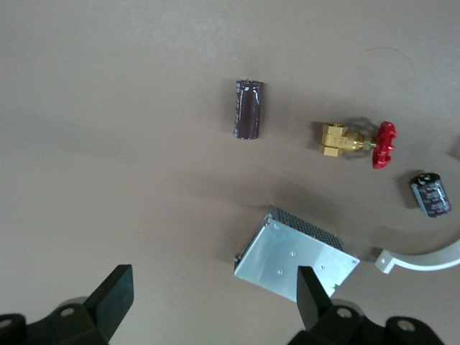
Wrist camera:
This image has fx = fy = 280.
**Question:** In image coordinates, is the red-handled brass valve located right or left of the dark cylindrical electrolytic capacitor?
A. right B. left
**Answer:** A. right

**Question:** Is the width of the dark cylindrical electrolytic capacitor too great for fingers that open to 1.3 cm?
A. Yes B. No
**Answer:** A. Yes

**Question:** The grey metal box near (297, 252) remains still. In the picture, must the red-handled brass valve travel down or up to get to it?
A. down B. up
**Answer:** A. down

